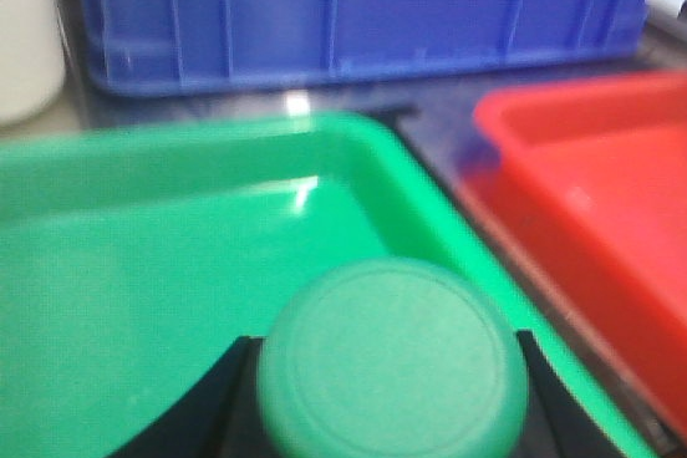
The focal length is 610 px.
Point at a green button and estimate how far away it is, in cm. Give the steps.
Location: (393, 382)
Endpoints: (269, 339), (518, 435)
Span in the image = √((518 - 269)² + (435 - 339)²) = 267 px
Actual span ≈ 3.4 cm
Depth = focal length × actual span / span in the image = 610 × 3.4 / 267 = 7.8 cm
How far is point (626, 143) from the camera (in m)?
0.39
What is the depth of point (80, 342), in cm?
22.7
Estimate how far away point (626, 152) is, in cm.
37.8
